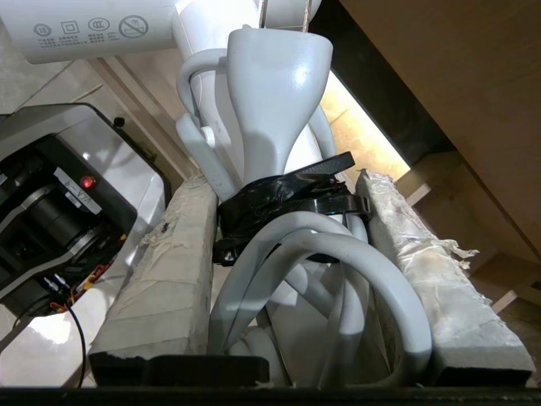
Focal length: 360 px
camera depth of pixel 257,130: 11.3 cm
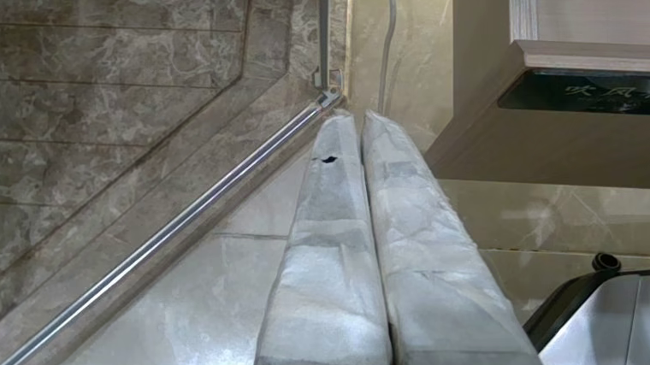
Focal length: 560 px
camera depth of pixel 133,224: 23.3 cm
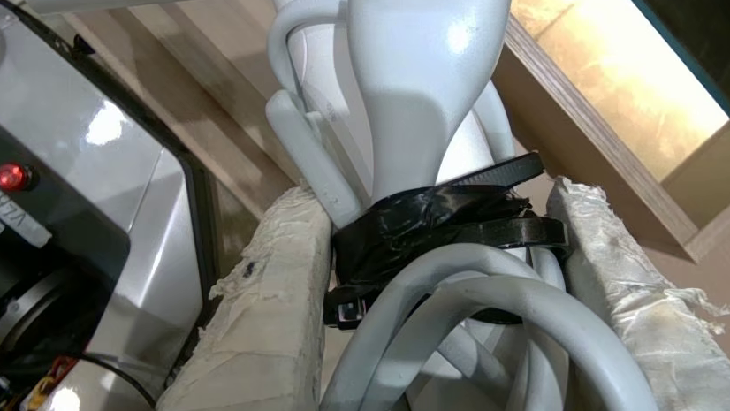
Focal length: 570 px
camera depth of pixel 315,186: 11.9 cm
